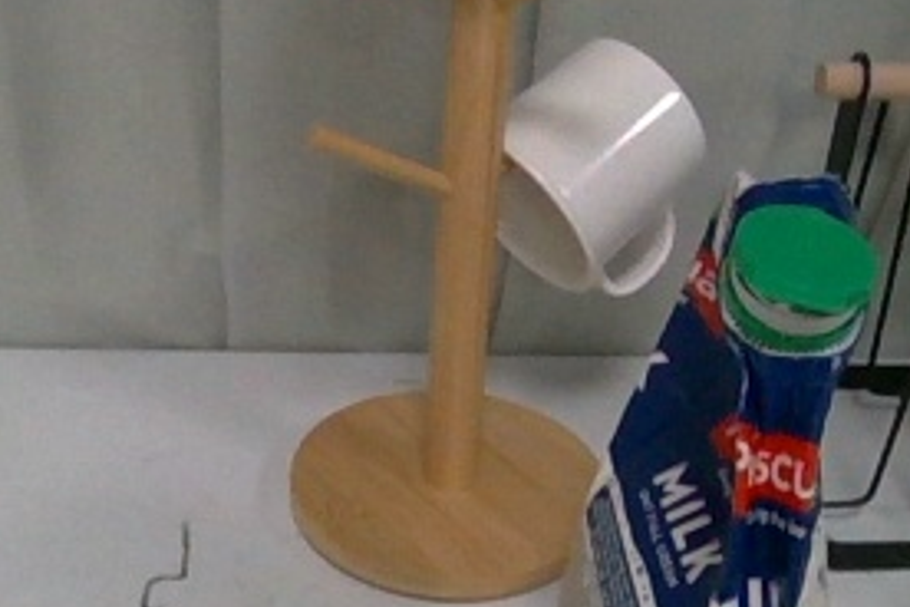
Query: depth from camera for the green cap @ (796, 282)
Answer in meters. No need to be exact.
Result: Estimated at 0.27 meters.
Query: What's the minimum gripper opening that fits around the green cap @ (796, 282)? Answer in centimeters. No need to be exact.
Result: It's about 3 centimeters across.
